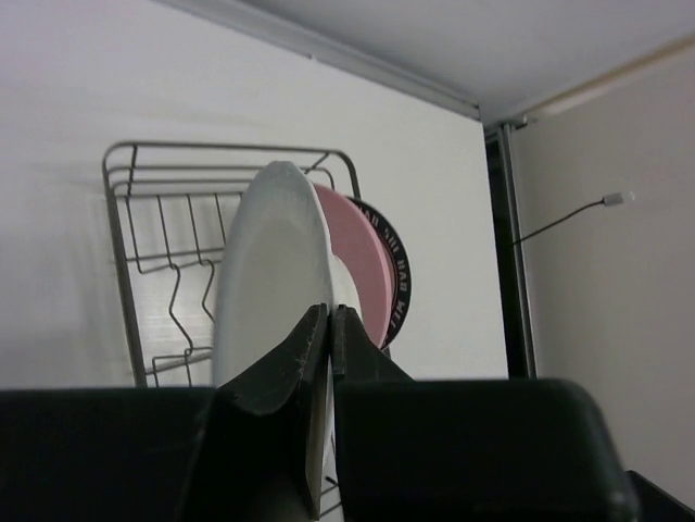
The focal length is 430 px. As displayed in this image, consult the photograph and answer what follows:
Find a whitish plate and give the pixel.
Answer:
[272,272]

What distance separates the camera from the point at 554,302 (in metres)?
0.950

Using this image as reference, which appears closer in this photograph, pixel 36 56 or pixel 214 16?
pixel 36 56

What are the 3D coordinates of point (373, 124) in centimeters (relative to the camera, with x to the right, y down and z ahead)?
(3.3, -21.1, 65.8)

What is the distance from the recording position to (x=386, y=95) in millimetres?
687

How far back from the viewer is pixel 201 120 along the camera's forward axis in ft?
1.592

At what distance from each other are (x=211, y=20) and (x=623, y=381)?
948 mm

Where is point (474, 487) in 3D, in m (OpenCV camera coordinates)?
(0.008, 0.016, 0.029)

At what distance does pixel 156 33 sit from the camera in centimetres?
46.7

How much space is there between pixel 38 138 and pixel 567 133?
0.955 m

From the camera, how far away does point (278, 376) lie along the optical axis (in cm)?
8.5

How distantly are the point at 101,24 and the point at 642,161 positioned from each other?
0.915 metres

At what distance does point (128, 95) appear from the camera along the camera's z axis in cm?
44.0

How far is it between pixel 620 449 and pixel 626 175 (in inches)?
21.58

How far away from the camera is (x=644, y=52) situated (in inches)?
31.25

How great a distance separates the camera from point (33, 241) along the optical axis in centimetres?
37.3

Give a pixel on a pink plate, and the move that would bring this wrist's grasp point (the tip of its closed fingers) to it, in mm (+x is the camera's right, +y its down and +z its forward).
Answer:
[352,244], offset (7, -34, 235)

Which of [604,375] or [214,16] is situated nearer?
[214,16]

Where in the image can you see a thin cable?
(561,220)

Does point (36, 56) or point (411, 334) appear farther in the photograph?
point (411, 334)

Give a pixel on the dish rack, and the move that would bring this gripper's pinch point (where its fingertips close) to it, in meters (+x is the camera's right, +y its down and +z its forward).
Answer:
(139,218), offset (-0.209, -0.062, 0.281)
